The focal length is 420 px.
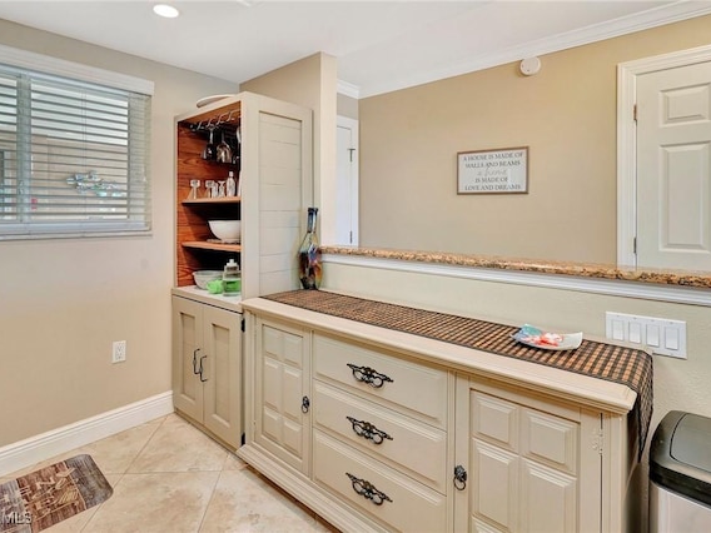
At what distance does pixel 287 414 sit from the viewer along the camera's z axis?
188 centimetres

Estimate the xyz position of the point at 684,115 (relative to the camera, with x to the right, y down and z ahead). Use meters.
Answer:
(1.73, -0.80, 2.25)

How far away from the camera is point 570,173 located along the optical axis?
2619mm

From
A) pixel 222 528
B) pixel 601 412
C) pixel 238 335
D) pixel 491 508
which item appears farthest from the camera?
pixel 238 335

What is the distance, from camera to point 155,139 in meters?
2.52

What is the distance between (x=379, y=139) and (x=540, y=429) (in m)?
2.86

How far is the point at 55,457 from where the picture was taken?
2.18 metres

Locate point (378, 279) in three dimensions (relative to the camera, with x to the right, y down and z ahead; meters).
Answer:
(0.12, 0.07, 2.13)

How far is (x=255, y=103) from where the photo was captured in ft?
6.89

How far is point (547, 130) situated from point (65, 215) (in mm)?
2865

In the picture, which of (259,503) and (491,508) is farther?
(259,503)

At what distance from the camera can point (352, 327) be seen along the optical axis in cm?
160

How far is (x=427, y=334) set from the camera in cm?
148

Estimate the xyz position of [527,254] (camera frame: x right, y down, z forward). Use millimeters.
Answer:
(1146, -80, 2819)

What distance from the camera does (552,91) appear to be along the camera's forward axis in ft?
8.69

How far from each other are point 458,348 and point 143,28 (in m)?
2.14

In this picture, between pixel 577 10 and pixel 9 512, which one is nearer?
pixel 9 512

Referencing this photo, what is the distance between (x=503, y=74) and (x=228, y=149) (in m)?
1.89

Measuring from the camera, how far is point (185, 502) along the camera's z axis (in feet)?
6.09

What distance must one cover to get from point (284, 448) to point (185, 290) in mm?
1165

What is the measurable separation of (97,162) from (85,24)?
0.67 m

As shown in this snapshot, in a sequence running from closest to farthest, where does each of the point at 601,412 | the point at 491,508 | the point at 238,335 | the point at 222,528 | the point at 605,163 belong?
the point at 601,412 < the point at 491,508 < the point at 222,528 < the point at 238,335 < the point at 605,163

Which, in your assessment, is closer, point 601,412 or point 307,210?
point 601,412
